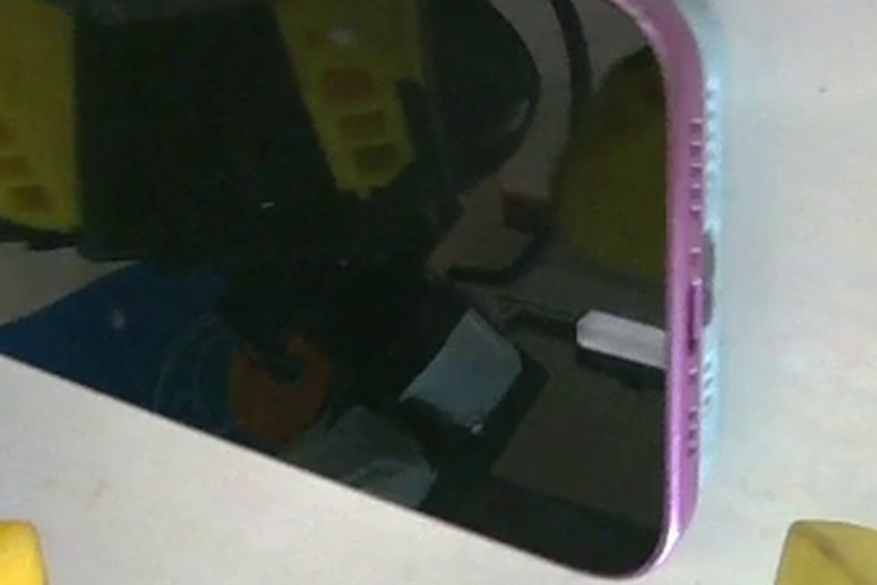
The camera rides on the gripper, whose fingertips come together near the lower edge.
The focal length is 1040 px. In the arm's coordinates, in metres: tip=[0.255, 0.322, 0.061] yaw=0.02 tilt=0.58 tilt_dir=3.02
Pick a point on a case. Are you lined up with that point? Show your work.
Case: at (693, 17)
Spot straight below the gripper: (588, 384)
Gap right in the image ≈ 0.005 m
Gap up in the image ≈ 0.044 m
Image right, in the arm's axes = (cos(yaw), sin(yaw)) = (cos(0.02), sin(0.02)) = (1.000, 0.020)
Image up, in the arm's axes = (-sin(yaw), cos(yaw)) = (-0.020, 1.000)
Move = gap right × image right + gap up × image up = 0.005 × (1.000, 0.020) + 0.044 × (-0.020, 1.000) = (0.004, 0.044) m
Goal = tip + move = (0.255, 0.322) + (0.004, 0.044) = (0.259, 0.366) m
Distance to move = √(0.004² + 0.044²) = 0.044 m
Lined up (within 0.02 m)? 0.044 ≥ 0.02, so no
